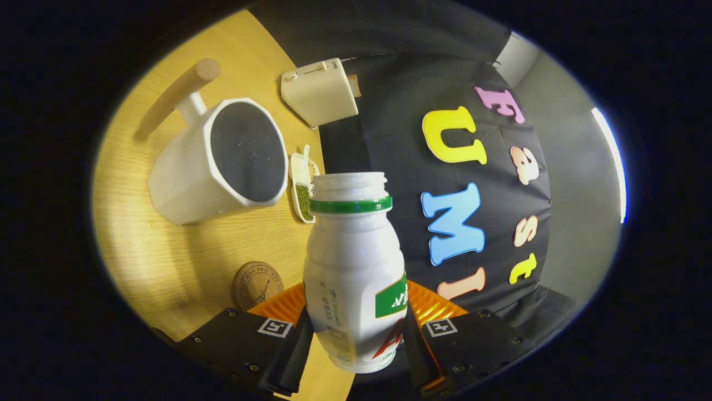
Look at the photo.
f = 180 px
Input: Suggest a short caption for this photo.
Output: Gripper holding a white bottle near colourful letters
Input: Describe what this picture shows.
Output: A gripper holds an open white bottle with a green ring at its neck, beside a wooden table with a white pitcher-like container, and colourful letters lie on black fabric.
Input: Which one is less deep in the scene, the point at (268, 323) or the point at (439, 133)?
Output: the point at (268, 323)
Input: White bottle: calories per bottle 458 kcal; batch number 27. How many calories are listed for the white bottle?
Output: 458 kcal
Input: What's the distance from my viewpoint to the point at (407, 309) (inches)?
Output: ~3.6 inches
Input: Using depth, how far is the point at (474, 278) from the white plastic bottle seen at (354, 267) (inches)?
Output: ~33.8 inches
Input: How far is the round cork coaster seen at (257, 284) beyond the white plastic bottle seen at (354, 267) as seen from the camera (inches)?
Output: ~3.1 inches
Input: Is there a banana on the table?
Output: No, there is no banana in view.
